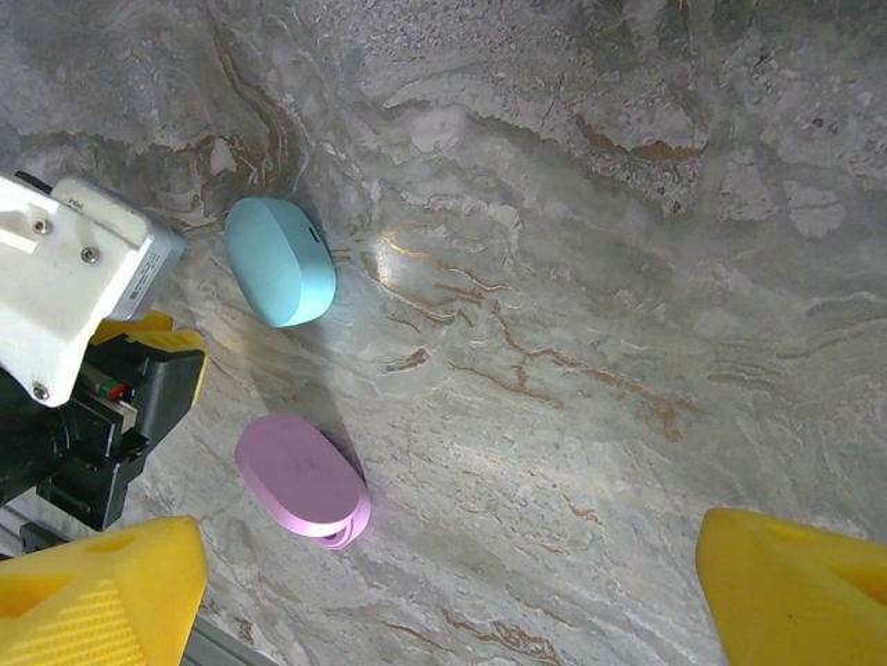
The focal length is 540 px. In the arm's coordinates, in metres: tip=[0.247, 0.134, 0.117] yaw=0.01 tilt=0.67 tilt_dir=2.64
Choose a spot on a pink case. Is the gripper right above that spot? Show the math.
Pink case: pixel (302, 479)
Where the gripper would land: (628, 404)
Gap right in the image ≈ -0.117 m
Gap up in the image ≈ -0.039 m
Image right, in the arm's axes = (cos(yaw), sin(yaw)) = (cos(0.01), sin(0.01)) = (1.000, 0.010)
Image up, in the arm's axes = (-sin(yaw), cos(yaw)) = (-0.010, 1.000)
Move = gap right * image right + gap up * image up = -0.117 * (1.000, 0.010) + (-0.039) * (-0.010, 1.000) = (-0.117, -0.040) m
New position = tip + move = (0.247, 0.134) + (-0.117, -0.040) = (0.130, 0.094) m
Distance to move = sqrt((-0.117)^2 + (-0.040)^2) = 0.124 m
Lined up (within 0.02 m)? 0.124 >= 0.02, so no
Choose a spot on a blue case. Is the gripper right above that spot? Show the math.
Blue case: pixel (280, 260)
Where the gripper would land: (628, 404)
Gap right in the image ≈ -0.136 m
Gap up in the image ≈ 0.049 m
Image right, in the arm's axes = (cos(yaw), sin(yaw)) = (cos(0.01), sin(0.01)) = (1.000, 0.010)
Image up, in the arm's axes = (-sin(yaw), cos(yaw)) = (-0.010, 1.000)
Move = gap right * image right + gap up * image up = -0.136 * (1.000, 0.010) + 0.049 * (-0.010, 1.000) = (-0.136, 0.048) m
New position = tip + move = (0.247, 0.134) + (-0.136, 0.048) = (0.111, 0.182) m
Distance to move = sqrt((-0.136)^2 + 0.048^2) = 0.144 m
Lined up (within 0.02 m)? 0.144 >= 0.02, so no
